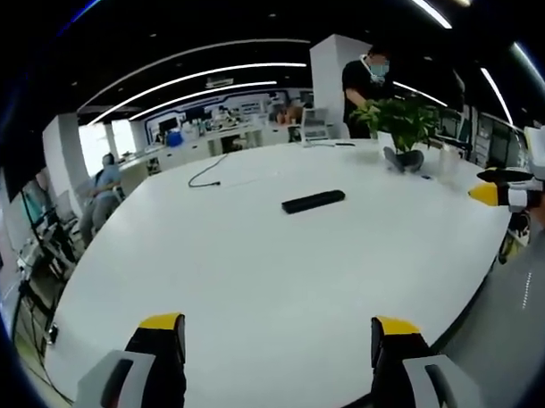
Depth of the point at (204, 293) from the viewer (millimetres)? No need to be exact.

The photo places the point at (204, 293) at a depth of 235 millimetres.

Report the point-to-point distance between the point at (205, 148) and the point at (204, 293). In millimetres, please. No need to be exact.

The Euclidean distance from the point at (205, 148) to the point at (204, 293) measures 2530 millimetres.

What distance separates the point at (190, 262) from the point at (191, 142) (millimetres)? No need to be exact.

The vector from the point at (190, 262) to the point at (191, 142) has a length of 2532 millimetres.

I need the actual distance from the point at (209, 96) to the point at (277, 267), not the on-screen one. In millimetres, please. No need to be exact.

The Euclidean distance from the point at (209, 96) to the point at (277, 267) measures 5466 millimetres.

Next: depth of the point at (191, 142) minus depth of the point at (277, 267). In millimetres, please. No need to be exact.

The front-to-back separation from the point at (277, 267) back to the point at (191, 142) is 2137 millimetres.

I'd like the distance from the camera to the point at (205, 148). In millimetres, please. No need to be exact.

The point at (205, 148) appears at a camera distance of 2447 millimetres.

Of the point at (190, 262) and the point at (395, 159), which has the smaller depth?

Comparing the point at (190, 262) and the point at (395, 159), the smaller distance from the camera belongs to the point at (190, 262).

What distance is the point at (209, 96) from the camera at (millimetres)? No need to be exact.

The distance between the camera and the point at (209, 96) comes out to 4421 millimetres.

